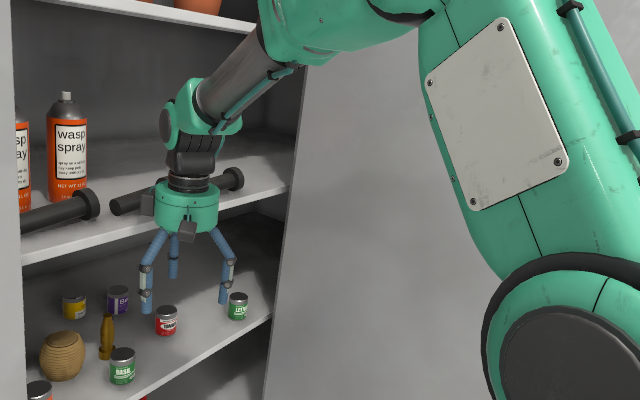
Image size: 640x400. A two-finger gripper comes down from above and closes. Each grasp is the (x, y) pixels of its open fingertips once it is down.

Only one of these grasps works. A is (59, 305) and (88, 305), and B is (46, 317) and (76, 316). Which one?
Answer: A

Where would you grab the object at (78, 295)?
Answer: [[58, 306], [90, 303]]

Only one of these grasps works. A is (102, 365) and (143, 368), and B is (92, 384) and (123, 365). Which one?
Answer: A

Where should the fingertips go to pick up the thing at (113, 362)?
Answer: [[104, 368], [140, 365]]

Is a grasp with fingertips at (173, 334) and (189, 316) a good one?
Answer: No

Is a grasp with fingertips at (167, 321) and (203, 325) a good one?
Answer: No

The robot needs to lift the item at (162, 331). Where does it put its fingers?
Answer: [[151, 322], [180, 321]]

